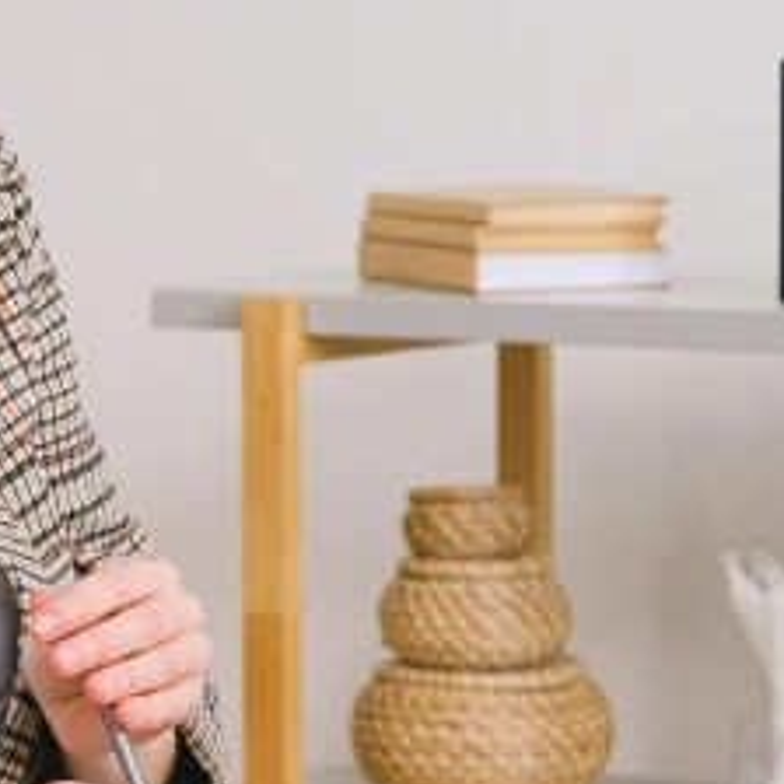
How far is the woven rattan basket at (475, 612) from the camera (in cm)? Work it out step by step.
Opposite edges: (379, 617), (570, 611)
True size: about 13.8 cm
Size in pixels = sqrt((570 - 379)^2 + (617 - 611)^2) = 191 px
Focal length: about 3880 px
Depth = focal length * true size / size in pixels = 3880 * 13.8 / 191 = 280.3 cm
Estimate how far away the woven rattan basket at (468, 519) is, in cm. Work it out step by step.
Opposite edges: (402, 524), (534, 522)
True size: about 9.5 cm
Size in pixels = sqrt((534 - 402)^2 + (524 - 522)^2) = 132 px
Depth = focal length * true size / size in pixels = 3880 * 9.5 / 132 = 279.2 cm
